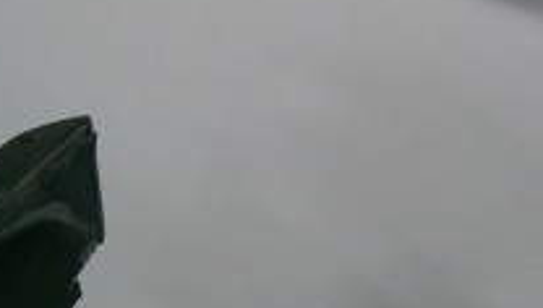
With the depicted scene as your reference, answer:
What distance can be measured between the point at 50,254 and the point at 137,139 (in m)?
0.129

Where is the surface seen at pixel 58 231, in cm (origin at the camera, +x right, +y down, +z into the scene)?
(-2.8, 1.0, 7.9)

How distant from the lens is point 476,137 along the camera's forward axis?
7.12 inches

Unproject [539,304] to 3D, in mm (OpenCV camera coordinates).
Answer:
(71, 39, 149)

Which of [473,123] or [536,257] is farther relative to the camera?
[473,123]

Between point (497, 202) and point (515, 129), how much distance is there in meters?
0.029

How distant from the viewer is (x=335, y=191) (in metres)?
0.179

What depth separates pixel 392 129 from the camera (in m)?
0.188

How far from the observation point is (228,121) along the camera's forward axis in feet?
0.663

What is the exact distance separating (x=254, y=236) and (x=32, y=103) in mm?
109

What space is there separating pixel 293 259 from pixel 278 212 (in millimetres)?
17

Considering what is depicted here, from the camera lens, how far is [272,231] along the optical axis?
17.5 cm

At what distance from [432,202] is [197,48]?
0.366 feet

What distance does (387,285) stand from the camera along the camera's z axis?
0.159 m

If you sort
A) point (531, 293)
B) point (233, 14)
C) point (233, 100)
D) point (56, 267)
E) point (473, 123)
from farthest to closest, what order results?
point (233, 14)
point (233, 100)
point (473, 123)
point (531, 293)
point (56, 267)

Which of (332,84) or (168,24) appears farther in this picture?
(168,24)

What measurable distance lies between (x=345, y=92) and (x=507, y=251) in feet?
0.249

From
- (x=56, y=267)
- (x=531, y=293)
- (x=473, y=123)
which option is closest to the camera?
(x=56, y=267)

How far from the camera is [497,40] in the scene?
20.2 cm

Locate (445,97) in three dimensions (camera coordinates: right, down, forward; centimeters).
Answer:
(6.0, -1.9, 19.2)

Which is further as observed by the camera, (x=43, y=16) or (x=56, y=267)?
(x=43, y=16)

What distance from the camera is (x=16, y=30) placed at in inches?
9.90

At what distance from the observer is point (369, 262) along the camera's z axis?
0.537ft
